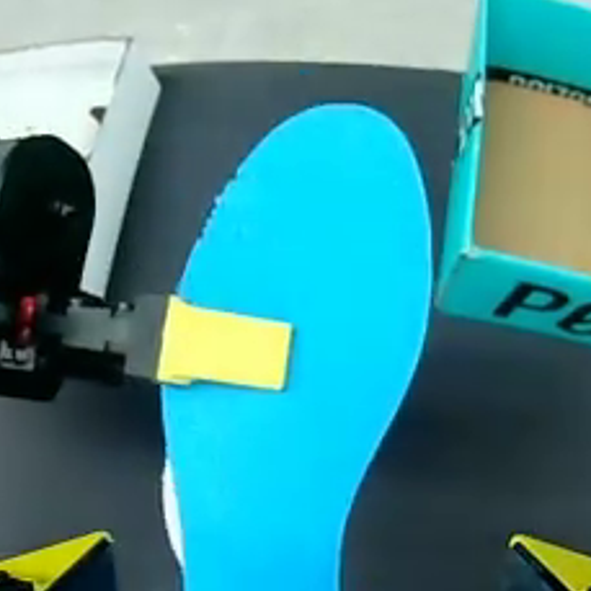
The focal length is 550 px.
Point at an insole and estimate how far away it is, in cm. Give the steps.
Location: (313, 241)
Edge pixels: (163, 404), (371, 455)
Size in pixels = √((371 - 163)² + (455 - 404)²) = 214 px
Actual size ≈ 7.4 cm
Distance = focal length × actual size / size in pixels = 550 × 7.4 / 214 = 19.0 cm
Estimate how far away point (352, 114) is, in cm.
18.8
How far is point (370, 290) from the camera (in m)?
0.179
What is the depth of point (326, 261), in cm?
18.3
